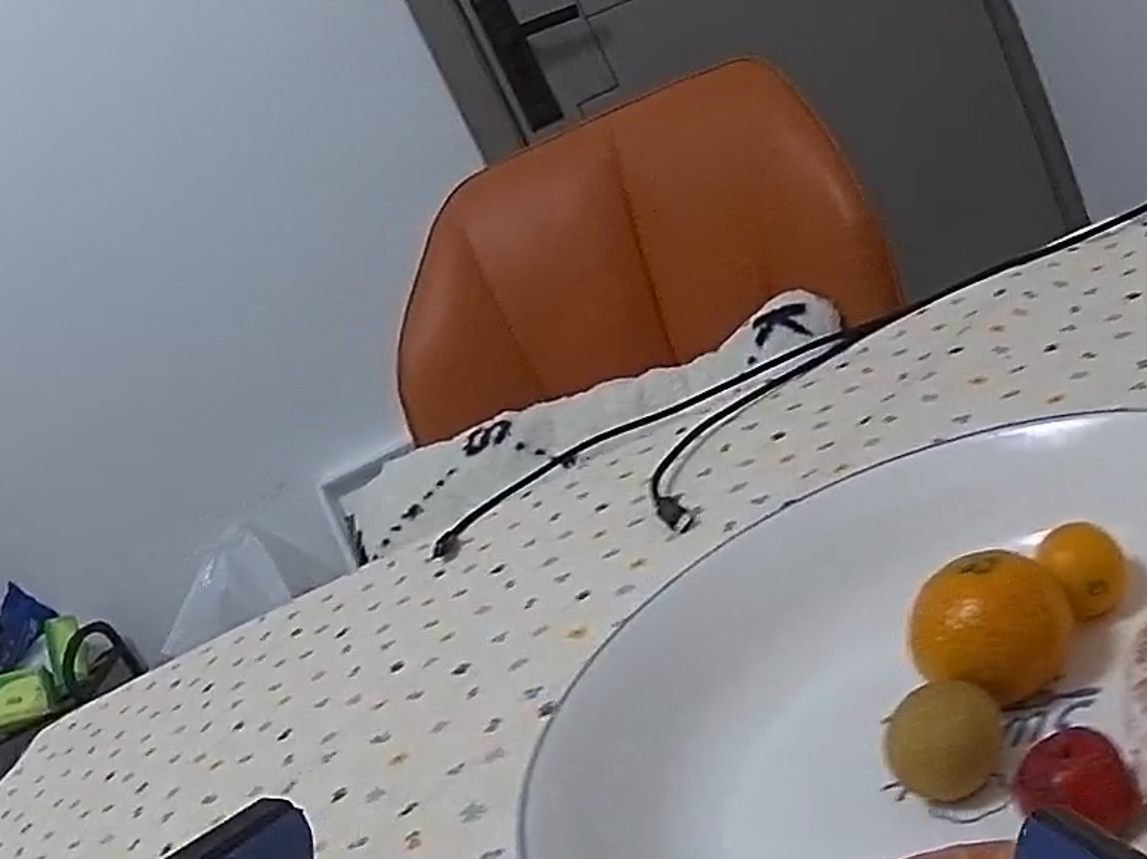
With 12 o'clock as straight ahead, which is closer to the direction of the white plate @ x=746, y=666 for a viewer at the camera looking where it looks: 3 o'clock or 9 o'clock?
3 o'clock
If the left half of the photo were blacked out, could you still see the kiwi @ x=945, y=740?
Yes
